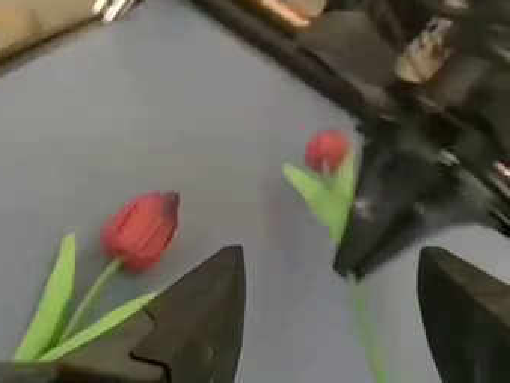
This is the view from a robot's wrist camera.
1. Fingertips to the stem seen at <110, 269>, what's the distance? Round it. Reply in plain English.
The distance from the fingertips to the stem seen at <110, 269> is 8 in.
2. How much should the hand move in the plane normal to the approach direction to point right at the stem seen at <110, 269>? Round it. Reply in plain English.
The alignment correction needed for the stem seen at <110, 269> in the gripper frame is 4 in left and 3 in down.
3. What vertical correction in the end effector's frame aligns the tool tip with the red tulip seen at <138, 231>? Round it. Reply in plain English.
The TCP, moving up or down in the tool frame to center on the red tulip seen at <138, 231>, needs to go 2 in down.
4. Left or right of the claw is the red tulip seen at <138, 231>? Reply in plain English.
The red tulip seen at <138, 231> lies to the gripper's left.
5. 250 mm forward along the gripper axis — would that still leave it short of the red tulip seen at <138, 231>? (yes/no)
no
